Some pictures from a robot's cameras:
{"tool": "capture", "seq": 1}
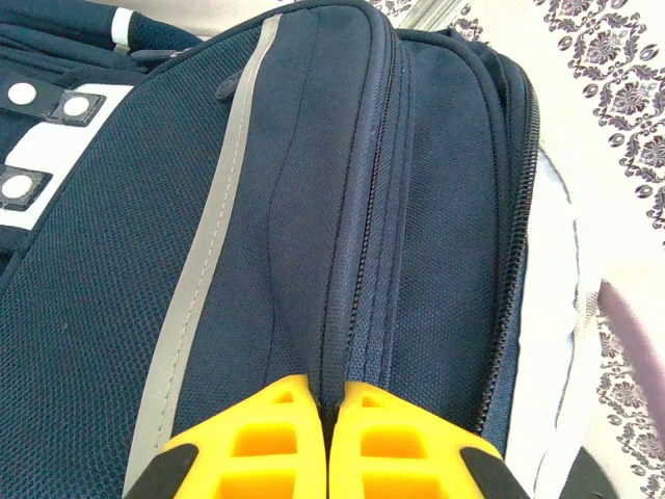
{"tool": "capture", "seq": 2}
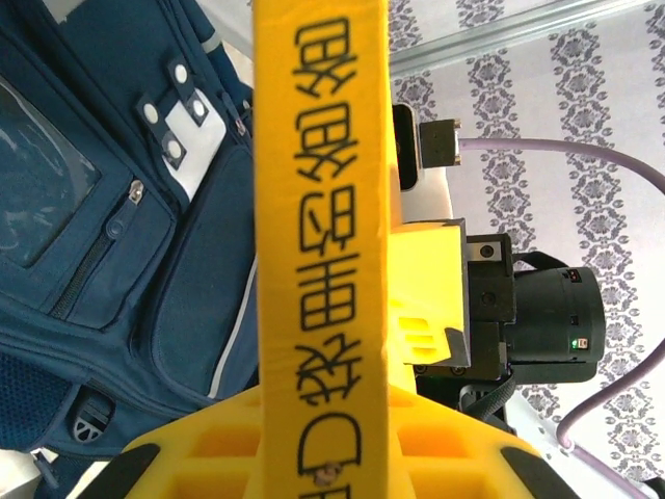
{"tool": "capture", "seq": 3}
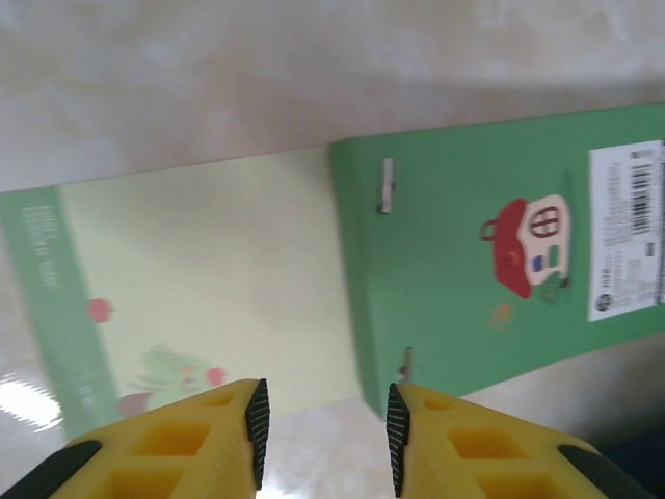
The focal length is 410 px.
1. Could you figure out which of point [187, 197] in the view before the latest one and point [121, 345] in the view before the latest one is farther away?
point [187, 197] in the view before the latest one
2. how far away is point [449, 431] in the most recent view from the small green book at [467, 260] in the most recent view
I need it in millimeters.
73mm
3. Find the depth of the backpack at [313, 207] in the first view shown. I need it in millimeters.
113mm
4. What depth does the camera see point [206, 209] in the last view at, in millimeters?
125mm
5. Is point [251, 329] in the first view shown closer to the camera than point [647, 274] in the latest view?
yes
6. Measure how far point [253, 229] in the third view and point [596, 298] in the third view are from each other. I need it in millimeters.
129mm
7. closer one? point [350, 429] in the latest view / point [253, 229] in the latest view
point [253, 229] in the latest view
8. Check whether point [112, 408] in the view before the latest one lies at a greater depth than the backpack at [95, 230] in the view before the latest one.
yes
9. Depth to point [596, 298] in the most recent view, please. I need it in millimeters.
152mm
